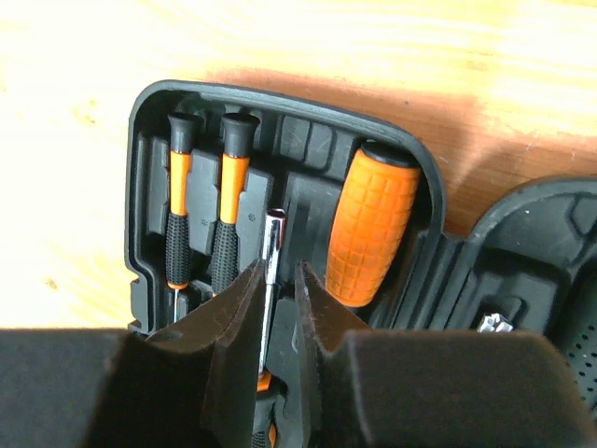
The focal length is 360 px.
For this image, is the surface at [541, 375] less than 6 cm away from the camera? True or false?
True
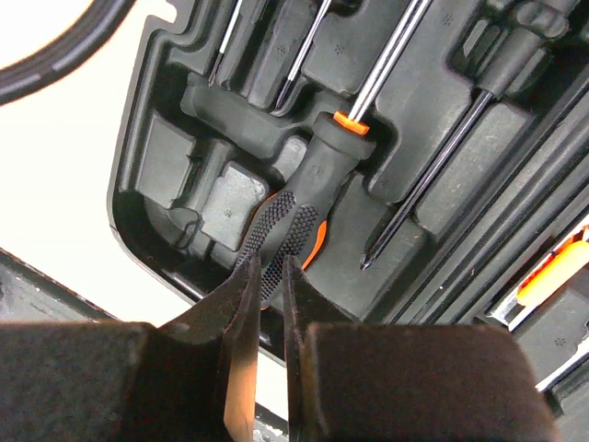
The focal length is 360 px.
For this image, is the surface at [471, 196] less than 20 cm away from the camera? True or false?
True
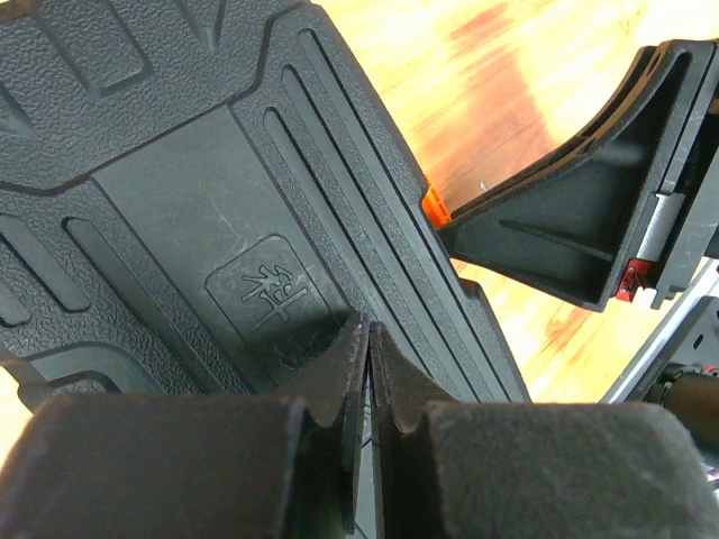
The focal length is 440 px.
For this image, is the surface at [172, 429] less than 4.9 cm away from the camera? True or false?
True
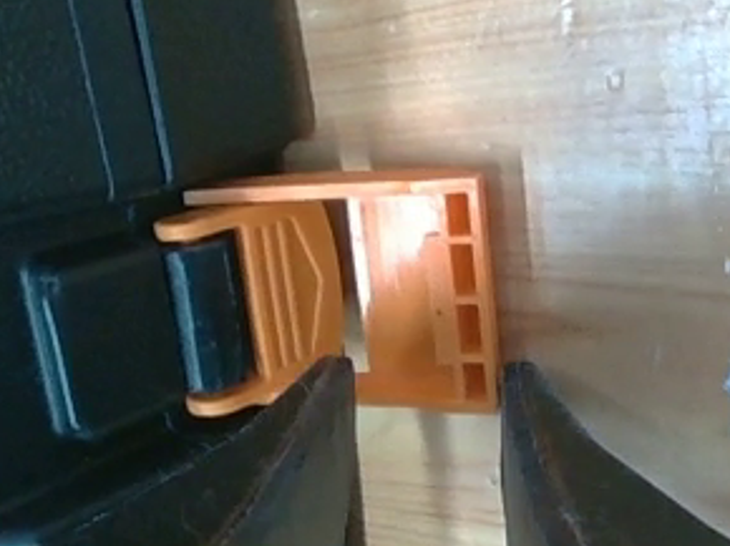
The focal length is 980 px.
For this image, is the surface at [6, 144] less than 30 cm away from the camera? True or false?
True
